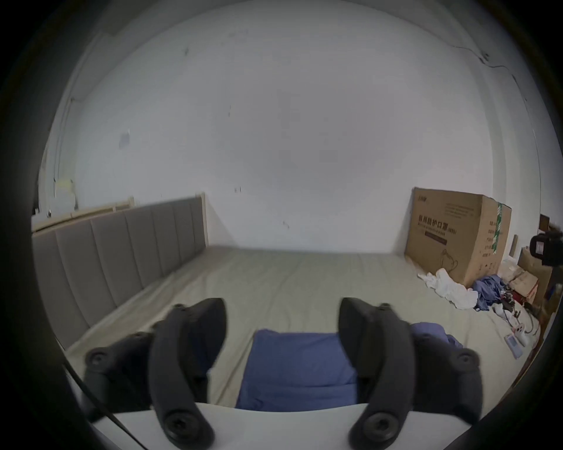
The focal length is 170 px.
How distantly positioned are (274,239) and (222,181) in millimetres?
537

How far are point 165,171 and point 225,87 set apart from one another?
806 millimetres

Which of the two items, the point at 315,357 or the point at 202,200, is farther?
the point at 202,200

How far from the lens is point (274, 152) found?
99.8 cm

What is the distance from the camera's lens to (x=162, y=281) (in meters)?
0.623

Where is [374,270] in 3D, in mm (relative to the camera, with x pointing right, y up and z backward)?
(510, -249, -803)

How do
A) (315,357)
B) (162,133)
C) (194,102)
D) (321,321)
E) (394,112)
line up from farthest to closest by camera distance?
(162,133) → (194,102) → (394,112) → (321,321) → (315,357)

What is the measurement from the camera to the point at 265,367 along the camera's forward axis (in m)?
0.308

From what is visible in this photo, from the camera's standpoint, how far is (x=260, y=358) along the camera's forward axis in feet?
1.097

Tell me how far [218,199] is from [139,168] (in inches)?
37.00

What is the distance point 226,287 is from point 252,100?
3.784 ft

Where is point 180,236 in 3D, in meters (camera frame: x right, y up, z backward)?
(-0.572, -0.062, -0.831)

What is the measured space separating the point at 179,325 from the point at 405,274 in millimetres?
1023

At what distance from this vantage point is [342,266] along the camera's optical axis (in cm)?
87.0

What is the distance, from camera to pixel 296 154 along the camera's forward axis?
987 mm

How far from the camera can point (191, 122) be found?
0.990m

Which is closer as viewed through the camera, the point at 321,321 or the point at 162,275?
the point at 321,321

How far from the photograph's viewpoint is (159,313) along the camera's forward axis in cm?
42.8

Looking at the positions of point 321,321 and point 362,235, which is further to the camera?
point 362,235

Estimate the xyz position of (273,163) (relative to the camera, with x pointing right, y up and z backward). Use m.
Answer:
(-0.054, 0.399, -1.015)

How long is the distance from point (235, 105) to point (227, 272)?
1094mm

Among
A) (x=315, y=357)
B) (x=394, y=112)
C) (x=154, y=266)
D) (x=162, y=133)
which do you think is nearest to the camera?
(x=315, y=357)

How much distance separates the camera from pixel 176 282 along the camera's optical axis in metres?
0.631
